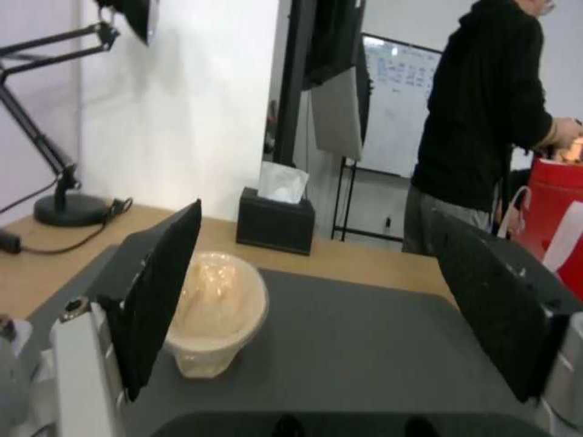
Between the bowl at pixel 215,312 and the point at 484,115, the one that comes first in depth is the bowl at pixel 215,312.
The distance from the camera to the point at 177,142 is 86.1 cm.
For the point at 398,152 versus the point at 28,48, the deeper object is the point at 398,152.
